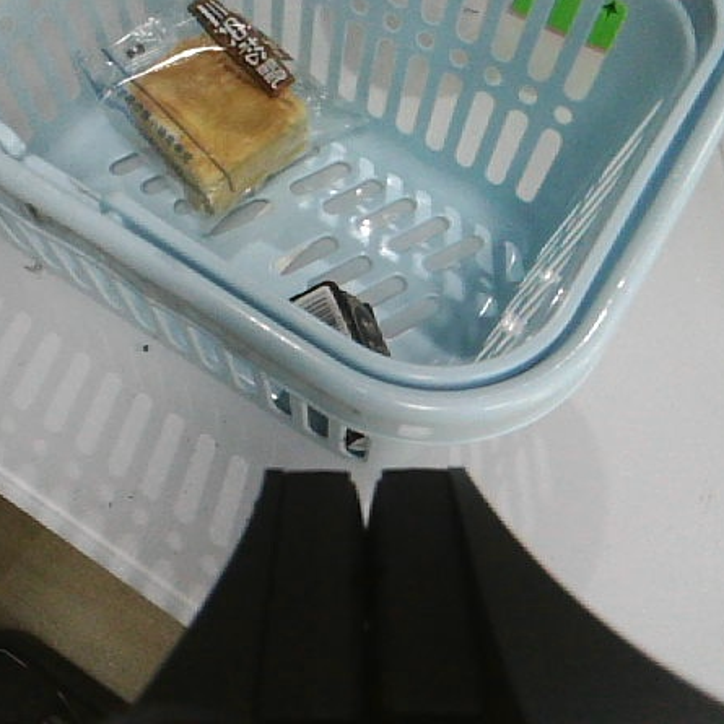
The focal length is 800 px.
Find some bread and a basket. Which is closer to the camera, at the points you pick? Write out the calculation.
Bread: at (220, 130), depth: about 40.8 cm
Basket: at (545, 88), depth: about 37.0 cm
Depths: 37.0 < 40.8
Closer to the camera: basket
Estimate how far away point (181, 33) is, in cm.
42.0
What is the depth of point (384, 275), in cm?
43.0
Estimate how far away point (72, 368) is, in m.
0.402
